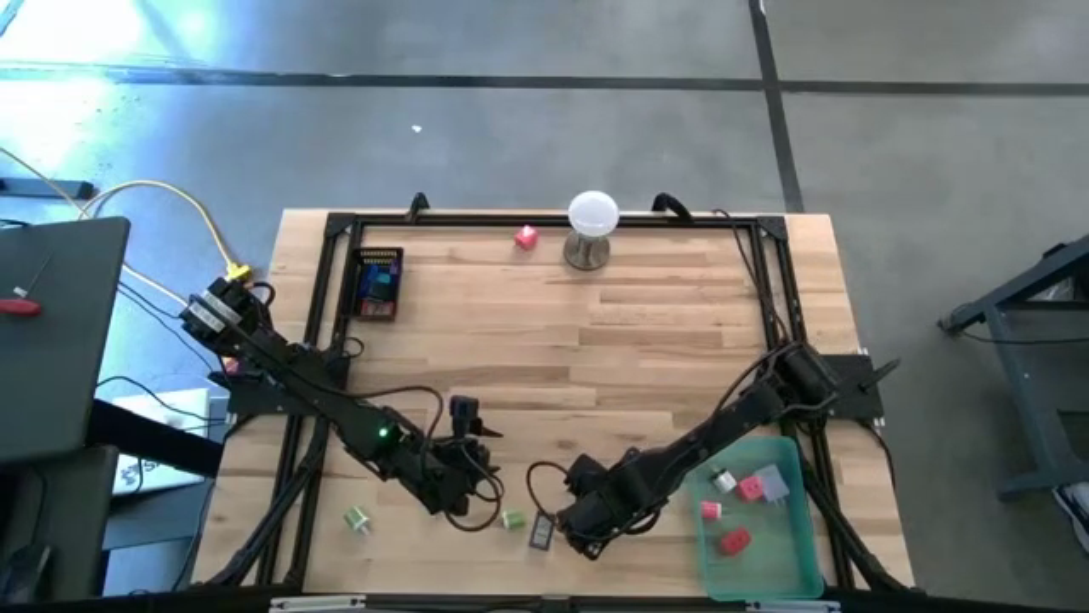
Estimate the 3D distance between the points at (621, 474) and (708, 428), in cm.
12.5
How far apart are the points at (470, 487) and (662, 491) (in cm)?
31.8
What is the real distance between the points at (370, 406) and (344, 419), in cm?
3.6
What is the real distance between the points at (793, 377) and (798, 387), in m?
0.01
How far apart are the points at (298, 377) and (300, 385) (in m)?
0.01
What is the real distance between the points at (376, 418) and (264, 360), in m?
0.16
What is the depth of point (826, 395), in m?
0.68
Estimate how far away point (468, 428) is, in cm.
85.8
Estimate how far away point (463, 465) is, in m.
0.79
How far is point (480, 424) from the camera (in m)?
0.85
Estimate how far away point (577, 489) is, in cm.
81.8
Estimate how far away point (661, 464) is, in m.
0.68
